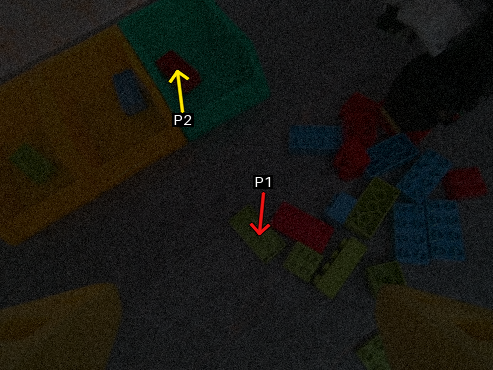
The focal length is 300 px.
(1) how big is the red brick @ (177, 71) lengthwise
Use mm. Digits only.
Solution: 67
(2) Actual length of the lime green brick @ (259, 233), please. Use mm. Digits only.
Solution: 66
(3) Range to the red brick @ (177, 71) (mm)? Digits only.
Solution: 422
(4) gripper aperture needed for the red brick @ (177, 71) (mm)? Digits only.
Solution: 34
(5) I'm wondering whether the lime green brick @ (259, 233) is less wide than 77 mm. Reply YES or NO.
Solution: YES
